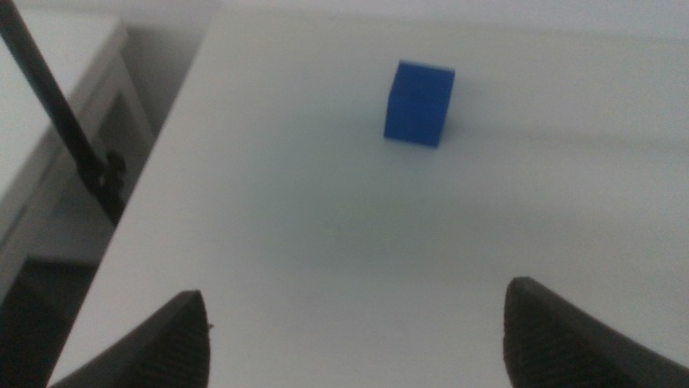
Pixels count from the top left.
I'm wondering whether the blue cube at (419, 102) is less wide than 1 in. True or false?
False
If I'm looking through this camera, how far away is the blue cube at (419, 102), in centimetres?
37.5
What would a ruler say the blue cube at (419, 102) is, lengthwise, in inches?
2.6
